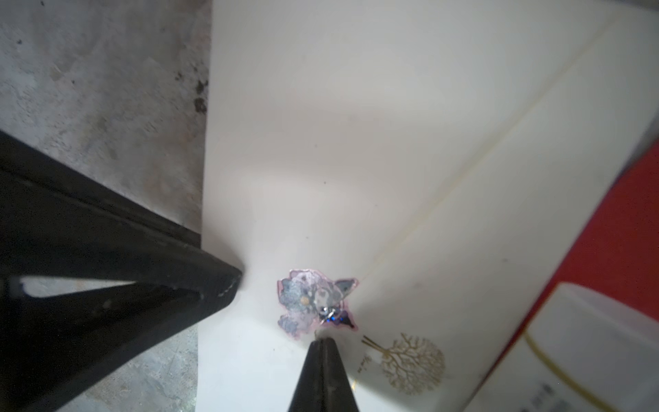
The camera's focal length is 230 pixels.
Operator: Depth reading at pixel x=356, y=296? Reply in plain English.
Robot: Measured from the camera, pixel x=356, y=296 is 3.3 inches away.
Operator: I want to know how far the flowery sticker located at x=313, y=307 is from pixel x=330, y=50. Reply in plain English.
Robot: Measured in 3D, the distance from the flowery sticker located at x=313, y=307 to pixel x=330, y=50 is 3.3 inches.
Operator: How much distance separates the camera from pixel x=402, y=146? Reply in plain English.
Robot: The distance from the camera to pixel x=402, y=146 comes out to 2.8 inches.
